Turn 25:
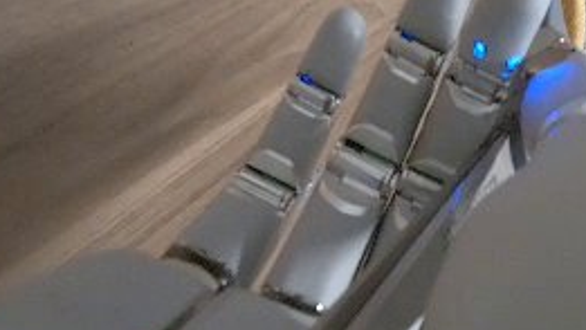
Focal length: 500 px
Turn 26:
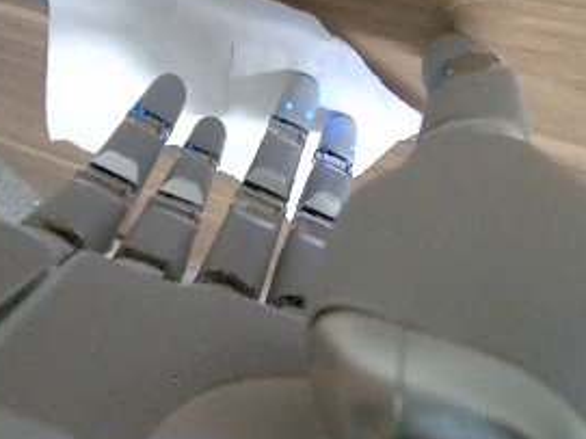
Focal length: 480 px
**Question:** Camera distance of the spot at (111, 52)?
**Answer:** approximately 169 millimetres

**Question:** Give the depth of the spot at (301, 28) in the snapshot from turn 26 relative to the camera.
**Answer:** approximately 142 millimetres

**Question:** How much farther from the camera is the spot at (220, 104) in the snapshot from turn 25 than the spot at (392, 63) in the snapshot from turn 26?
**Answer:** 97 millimetres

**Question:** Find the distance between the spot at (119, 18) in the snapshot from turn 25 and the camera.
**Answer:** approximately 194 millimetres

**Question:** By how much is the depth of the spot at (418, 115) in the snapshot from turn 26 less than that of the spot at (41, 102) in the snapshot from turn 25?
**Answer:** 38 millimetres

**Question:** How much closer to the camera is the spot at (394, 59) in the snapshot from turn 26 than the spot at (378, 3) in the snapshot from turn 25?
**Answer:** 161 millimetres

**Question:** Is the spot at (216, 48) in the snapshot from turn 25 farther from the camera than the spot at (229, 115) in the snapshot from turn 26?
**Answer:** yes

